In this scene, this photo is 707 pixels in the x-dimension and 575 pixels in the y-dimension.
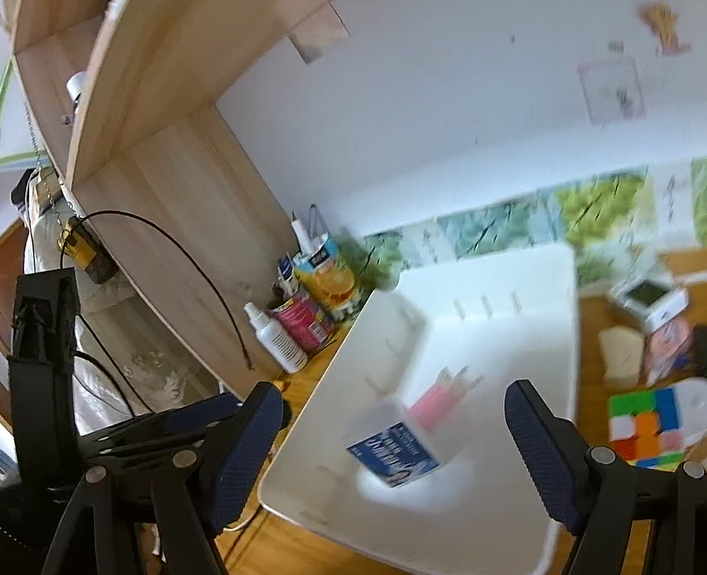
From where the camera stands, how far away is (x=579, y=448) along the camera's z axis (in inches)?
2.69

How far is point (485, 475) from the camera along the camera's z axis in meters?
0.281

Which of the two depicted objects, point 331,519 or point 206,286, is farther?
point 206,286

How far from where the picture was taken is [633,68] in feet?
0.719

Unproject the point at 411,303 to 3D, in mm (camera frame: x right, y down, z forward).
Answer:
(77, 22, 457)

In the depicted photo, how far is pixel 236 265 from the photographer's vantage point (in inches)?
23.34

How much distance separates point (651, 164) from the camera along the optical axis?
0.279 m

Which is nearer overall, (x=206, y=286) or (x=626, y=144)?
(x=626, y=144)

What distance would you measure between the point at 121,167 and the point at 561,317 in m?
0.664

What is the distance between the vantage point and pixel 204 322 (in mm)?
542

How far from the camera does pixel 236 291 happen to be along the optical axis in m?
0.590

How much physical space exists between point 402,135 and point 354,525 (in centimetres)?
51.5

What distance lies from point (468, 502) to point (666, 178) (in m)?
0.430

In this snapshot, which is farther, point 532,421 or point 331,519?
point 331,519

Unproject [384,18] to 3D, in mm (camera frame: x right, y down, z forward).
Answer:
(30, -360, 360)

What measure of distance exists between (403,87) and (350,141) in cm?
12.5

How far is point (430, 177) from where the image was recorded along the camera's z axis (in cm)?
49.3

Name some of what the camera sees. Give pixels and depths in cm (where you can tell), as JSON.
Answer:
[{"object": "box", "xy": [392, 449], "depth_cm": 29.4}, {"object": "colourful puzzle cube", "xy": [642, 427]}]
